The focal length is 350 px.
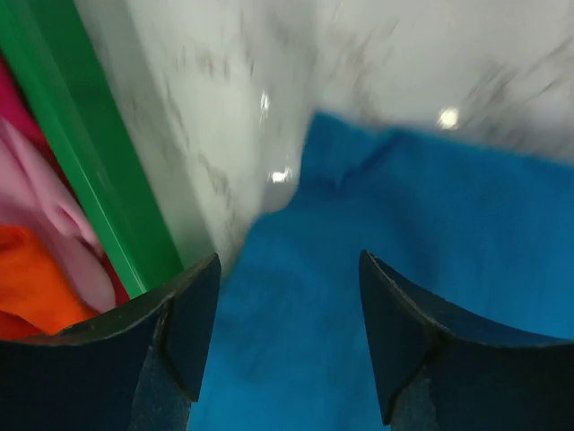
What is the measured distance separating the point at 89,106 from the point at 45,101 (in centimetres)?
3.0

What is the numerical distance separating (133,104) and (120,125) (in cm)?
1.4

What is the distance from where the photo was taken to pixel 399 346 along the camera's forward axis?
9.4 cm

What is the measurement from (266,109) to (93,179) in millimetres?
91

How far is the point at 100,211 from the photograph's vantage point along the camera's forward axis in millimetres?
151

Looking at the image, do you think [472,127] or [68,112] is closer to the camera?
[68,112]

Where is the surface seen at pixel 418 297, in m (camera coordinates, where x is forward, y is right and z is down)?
(0.095, 0.034, 0.022)

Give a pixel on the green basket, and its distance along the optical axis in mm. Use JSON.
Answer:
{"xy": [100, 180], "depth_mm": 151}

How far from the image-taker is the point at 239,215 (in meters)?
0.22

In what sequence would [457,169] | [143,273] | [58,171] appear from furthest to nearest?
[457,169], [143,273], [58,171]

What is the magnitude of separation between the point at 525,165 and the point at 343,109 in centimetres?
10.0

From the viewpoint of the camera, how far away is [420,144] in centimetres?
18.9

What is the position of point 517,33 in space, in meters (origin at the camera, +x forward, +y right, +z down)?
(0.161, 0.105, -0.085)

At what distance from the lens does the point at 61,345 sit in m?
0.05

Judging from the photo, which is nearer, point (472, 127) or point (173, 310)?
point (173, 310)

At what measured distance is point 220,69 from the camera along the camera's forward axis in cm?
18.2

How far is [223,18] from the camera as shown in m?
0.17

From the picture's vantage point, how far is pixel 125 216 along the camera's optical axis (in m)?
0.16
